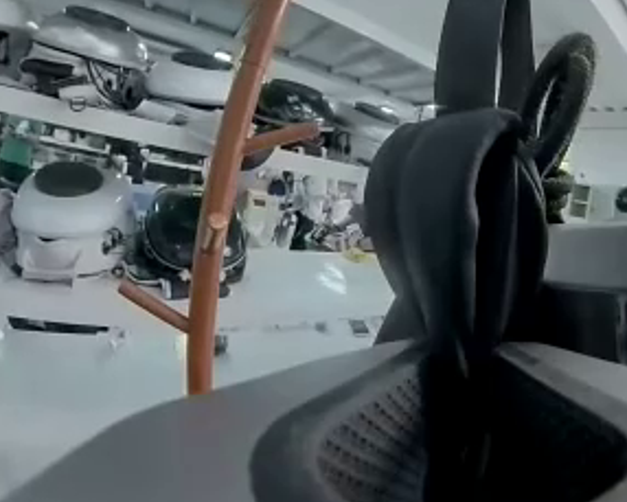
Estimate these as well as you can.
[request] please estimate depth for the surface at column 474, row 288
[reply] 92 mm
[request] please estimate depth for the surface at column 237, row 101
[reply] 368 mm
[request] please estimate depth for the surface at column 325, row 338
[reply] 1704 mm
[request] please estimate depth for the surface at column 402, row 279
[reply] 110 mm
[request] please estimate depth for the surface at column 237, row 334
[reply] 1638 mm
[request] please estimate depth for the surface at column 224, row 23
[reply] 1204 mm
